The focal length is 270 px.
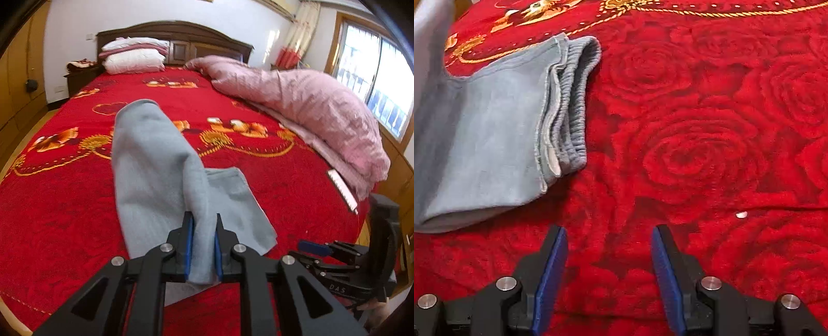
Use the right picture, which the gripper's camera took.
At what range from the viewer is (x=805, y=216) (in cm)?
11.6

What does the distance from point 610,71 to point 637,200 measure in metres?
0.120

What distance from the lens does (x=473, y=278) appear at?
0.477ft

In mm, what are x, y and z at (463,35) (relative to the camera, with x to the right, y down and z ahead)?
(-323, -272, 443)

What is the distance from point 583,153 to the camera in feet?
0.564

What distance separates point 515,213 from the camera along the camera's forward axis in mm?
163

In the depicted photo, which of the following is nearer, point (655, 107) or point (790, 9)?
point (655, 107)

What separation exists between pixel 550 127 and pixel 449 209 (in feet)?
0.284

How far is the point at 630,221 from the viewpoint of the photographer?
0.465ft

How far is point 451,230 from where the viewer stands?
16.8 cm

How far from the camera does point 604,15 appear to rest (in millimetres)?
289

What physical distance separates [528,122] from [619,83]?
78 mm

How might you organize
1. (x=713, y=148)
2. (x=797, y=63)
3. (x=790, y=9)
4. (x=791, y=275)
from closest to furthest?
(x=791, y=275)
(x=713, y=148)
(x=797, y=63)
(x=790, y=9)

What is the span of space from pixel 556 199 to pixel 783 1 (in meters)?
0.319

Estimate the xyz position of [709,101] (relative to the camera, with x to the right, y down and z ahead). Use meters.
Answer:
(0.059, -0.044, 0.171)

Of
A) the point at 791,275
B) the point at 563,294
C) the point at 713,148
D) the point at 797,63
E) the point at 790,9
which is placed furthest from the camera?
the point at 790,9

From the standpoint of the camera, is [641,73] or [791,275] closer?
[791,275]

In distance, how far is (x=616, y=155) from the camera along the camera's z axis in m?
0.166

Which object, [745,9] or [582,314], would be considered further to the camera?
[745,9]

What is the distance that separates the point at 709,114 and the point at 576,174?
9.3cm

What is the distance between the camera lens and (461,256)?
0.157 meters

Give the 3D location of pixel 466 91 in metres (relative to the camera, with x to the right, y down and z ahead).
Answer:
(-0.138, -0.068, 0.208)

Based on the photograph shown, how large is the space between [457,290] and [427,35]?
184mm
